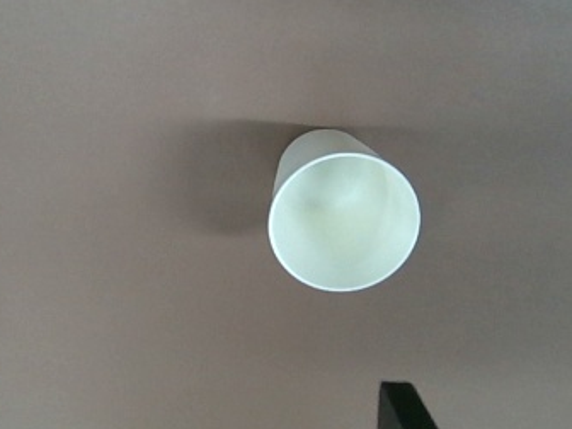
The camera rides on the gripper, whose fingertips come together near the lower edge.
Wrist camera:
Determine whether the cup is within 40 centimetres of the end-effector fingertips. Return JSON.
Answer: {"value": true}
